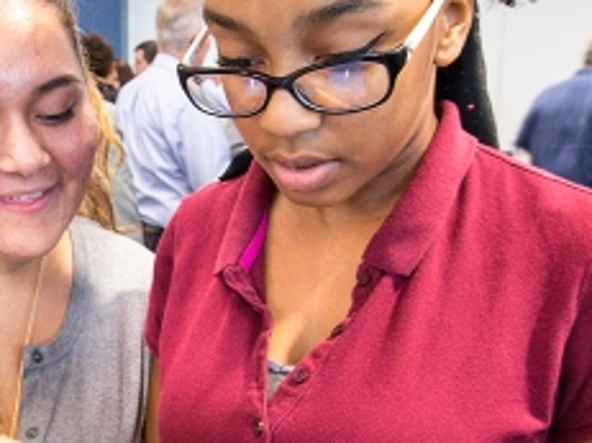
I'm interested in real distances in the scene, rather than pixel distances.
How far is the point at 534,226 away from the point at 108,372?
1.79 feet

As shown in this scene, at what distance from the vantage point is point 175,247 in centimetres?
99

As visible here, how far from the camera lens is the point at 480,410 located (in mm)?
725

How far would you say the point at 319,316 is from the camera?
85 cm

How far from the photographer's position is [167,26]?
3.66m

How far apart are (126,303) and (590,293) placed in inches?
23.2

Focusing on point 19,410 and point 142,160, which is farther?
point 142,160

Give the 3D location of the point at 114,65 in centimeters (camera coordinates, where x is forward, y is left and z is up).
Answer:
(516, 115, 98)

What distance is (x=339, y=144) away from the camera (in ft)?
2.42

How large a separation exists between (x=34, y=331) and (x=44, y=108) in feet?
0.97

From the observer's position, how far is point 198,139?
3385mm

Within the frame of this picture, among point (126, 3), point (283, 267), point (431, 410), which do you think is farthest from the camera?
point (126, 3)

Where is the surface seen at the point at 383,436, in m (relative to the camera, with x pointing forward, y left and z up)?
(0.72, -0.07, -0.18)

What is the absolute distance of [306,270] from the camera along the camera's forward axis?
88 centimetres

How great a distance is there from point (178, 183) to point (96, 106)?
234 cm

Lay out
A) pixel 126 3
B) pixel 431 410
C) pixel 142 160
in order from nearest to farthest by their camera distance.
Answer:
1. pixel 431 410
2. pixel 142 160
3. pixel 126 3

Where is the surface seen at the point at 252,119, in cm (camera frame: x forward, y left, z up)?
(75, 4, 9)

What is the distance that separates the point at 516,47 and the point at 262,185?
5603 mm

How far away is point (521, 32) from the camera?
20.4 ft

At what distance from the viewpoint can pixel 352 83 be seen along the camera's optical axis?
2.33ft

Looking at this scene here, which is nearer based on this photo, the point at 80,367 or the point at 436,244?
the point at 436,244

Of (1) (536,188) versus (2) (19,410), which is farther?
(2) (19,410)

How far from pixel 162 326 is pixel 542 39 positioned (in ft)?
18.7
